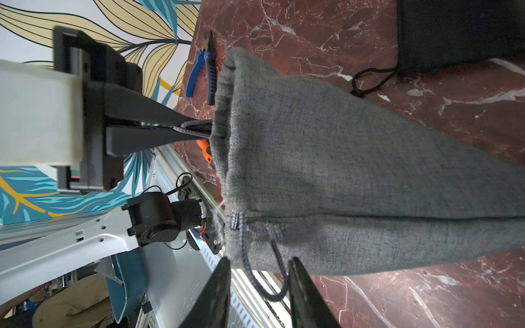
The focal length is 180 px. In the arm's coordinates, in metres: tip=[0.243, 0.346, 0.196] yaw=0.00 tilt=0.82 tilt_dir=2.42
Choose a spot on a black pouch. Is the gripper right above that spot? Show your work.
Black pouch: at (449, 32)
Spot straight below the gripper: (269, 259)
Error right in the image ≈ 0.093 m
Error up in the image ≈ 0.167 m
Image right, in the arm's axes = (cos(yaw), sin(yaw)) = (cos(0.00), sin(0.00)) = (1.000, 0.000)
Image up, in the arm's axes = (-sin(yaw), cos(yaw)) = (0.000, 1.000)
Move = error right × image right + error up × image up = 0.093 × (1.000, 0.000) + 0.167 × (0.000, 1.000) = (0.093, 0.167) m
Target = tip + move = (0.243, 0.346) + (0.093, 0.167) = (0.336, 0.513) m
Distance to move = √(0.093² + 0.167²) = 0.191 m
Lined up (within 0.02 m)? 0.191 ≥ 0.02, so no
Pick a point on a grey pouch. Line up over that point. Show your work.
Grey pouch: at (350, 189)
Spot straight below the gripper: (269, 259)
Error right in the image ≈ 0.033 m
Error up in the image ≈ 0.036 m
Image right, in the arm's axes = (cos(yaw), sin(yaw)) = (cos(0.00), sin(0.00)) = (1.000, 0.000)
Image up, in the arm's axes = (-sin(yaw), cos(yaw)) = (0.000, 1.000)
Move = error right × image right + error up × image up = 0.033 × (1.000, 0.000) + 0.036 × (0.000, 1.000) = (0.033, 0.036) m
Target = tip + move = (0.243, 0.346) + (0.033, 0.036) = (0.276, 0.382) m
Distance to move = √(0.033² + 0.036²) = 0.049 m
Lined up to begin with (within 0.02 m)? 0.049 ≥ 0.02, so no
